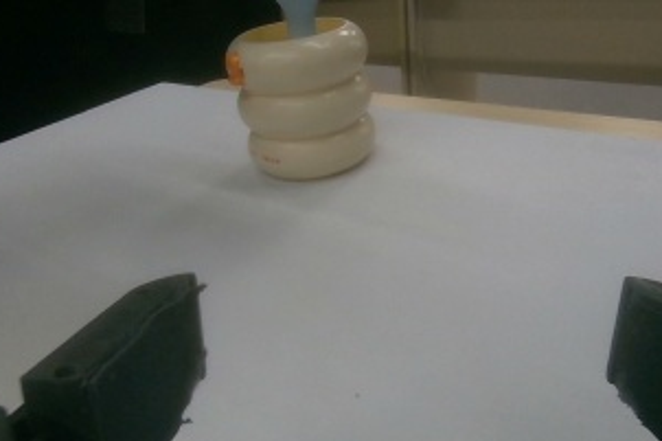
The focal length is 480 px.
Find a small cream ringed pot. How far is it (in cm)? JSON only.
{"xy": [305, 95], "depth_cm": 32.6}
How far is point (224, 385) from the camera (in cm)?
21.3
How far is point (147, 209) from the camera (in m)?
0.355
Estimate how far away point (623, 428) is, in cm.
17.8
